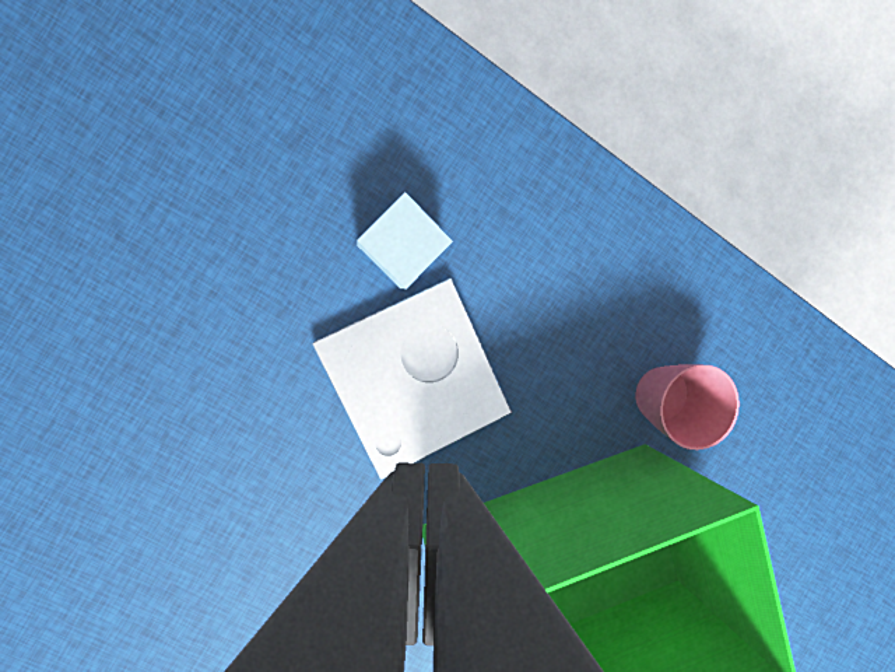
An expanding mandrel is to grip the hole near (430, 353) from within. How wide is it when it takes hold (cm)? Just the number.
3.4
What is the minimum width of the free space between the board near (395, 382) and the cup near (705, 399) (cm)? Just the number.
8.2
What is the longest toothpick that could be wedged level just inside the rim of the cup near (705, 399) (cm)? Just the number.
4.7
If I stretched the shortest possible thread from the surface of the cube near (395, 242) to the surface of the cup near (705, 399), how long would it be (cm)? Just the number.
14.7
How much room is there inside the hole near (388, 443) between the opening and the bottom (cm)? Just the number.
0.3
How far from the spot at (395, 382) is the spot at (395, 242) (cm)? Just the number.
8.2
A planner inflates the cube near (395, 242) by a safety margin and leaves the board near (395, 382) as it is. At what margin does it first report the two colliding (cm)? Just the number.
0.7
